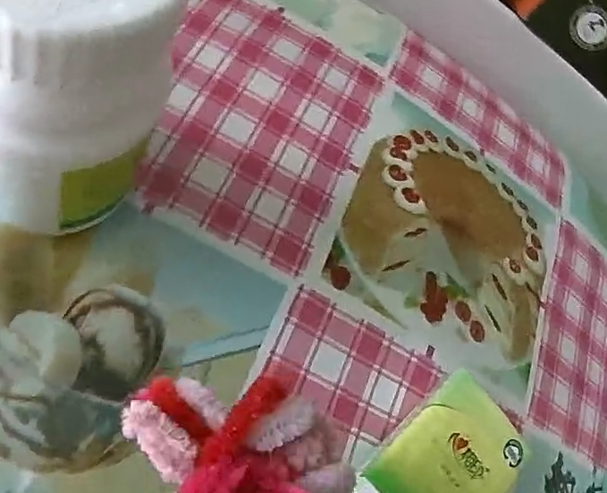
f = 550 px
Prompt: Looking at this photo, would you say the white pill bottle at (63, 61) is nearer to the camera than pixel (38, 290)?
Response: Yep.

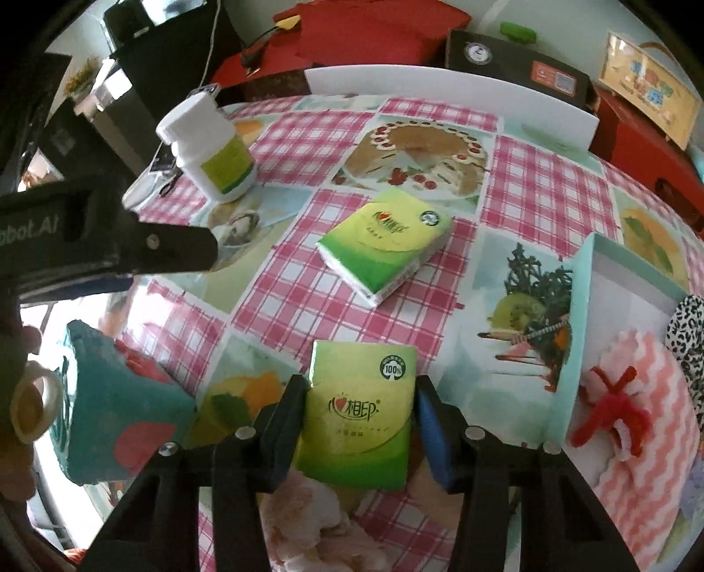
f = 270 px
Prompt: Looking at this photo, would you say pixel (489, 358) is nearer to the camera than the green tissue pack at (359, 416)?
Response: Nope.

